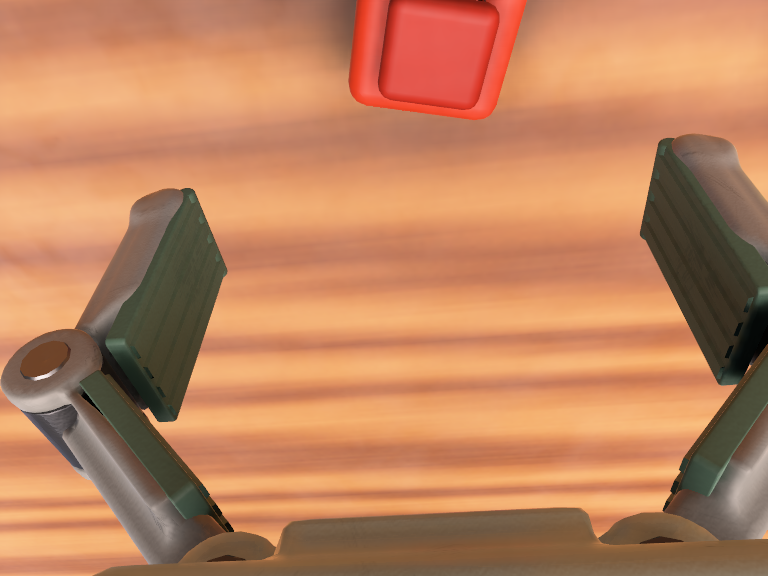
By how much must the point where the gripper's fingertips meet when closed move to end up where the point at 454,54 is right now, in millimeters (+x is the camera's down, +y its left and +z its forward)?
(-41, -9, 19)

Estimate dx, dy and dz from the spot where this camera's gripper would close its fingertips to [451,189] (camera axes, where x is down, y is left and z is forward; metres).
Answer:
(-0.019, -0.016, 0.090)

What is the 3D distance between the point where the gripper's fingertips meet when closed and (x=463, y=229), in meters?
0.105

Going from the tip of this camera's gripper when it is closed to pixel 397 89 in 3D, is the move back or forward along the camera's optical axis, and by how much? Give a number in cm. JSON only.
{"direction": "forward", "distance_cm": 2.6}

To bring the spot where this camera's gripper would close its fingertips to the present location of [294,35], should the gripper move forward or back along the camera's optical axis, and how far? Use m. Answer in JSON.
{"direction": "forward", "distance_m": 0.051}

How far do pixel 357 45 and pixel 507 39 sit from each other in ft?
0.131

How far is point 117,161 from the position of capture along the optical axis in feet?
0.715

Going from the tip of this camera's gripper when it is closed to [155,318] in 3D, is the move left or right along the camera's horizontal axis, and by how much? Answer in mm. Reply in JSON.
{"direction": "left", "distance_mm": 49}

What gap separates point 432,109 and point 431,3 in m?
0.033

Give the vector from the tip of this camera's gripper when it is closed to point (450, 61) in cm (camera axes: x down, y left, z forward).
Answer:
(-4.0, -0.8, 2.0)

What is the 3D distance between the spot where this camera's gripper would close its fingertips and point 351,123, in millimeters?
83

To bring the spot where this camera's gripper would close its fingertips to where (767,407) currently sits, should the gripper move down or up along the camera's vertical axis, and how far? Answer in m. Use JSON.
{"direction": "down", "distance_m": 0.033}

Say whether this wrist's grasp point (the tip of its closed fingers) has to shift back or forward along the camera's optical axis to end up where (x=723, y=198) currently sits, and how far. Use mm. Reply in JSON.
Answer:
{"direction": "back", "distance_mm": 30}

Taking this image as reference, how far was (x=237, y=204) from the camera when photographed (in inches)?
9.08

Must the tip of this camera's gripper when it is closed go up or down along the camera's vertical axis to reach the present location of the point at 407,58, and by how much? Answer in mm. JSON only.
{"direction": "up", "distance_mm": 41}

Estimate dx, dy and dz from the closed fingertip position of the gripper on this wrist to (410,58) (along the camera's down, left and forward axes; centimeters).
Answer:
(-4.1, 0.2, 2.0)

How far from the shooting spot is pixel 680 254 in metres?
0.116

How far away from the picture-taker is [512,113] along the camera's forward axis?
0.667 feet

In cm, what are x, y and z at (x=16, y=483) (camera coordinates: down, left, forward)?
(12.3, 23.1, 38.3)

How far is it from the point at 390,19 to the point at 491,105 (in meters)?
0.041
